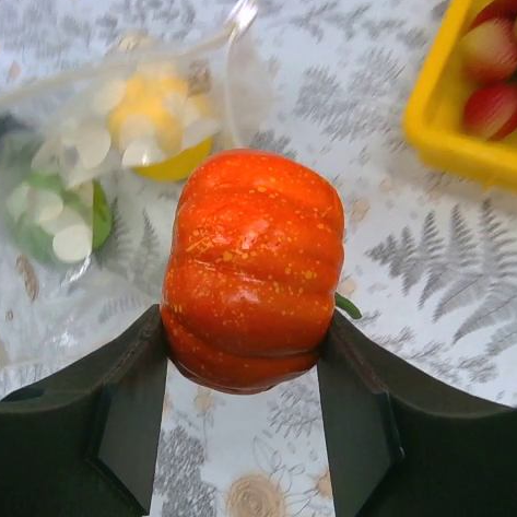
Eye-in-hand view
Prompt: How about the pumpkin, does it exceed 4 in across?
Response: no

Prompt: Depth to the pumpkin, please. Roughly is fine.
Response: Roughly 5 in.

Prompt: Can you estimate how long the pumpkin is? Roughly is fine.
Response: That's around 3 in.

